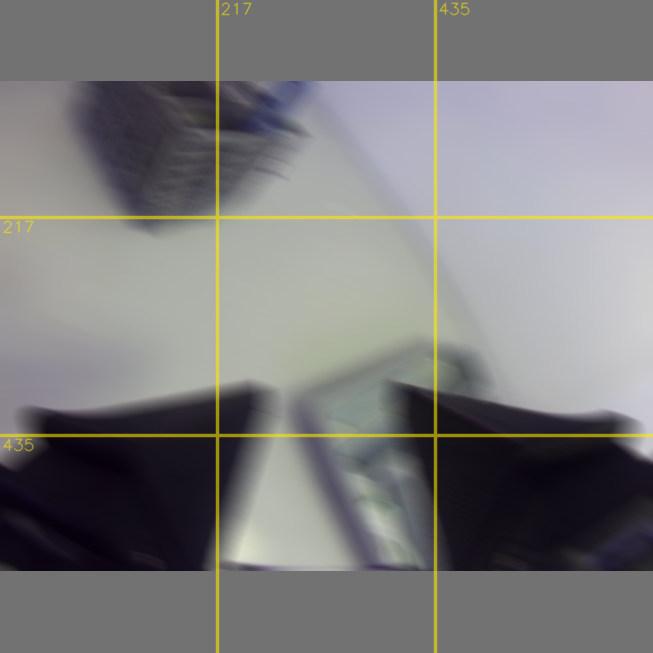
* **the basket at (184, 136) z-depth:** 164 millimetres
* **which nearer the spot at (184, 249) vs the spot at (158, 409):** the spot at (158, 409)
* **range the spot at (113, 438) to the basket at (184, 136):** 198 millimetres
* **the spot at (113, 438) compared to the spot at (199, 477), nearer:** the spot at (113, 438)
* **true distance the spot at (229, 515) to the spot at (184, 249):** 248 millimetres
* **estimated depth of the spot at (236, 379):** 249 millimetres
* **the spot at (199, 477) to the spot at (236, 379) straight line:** 186 millimetres
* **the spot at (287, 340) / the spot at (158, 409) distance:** 239 millimetres
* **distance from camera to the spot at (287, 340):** 308 millimetres
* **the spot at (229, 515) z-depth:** 86 millimetres
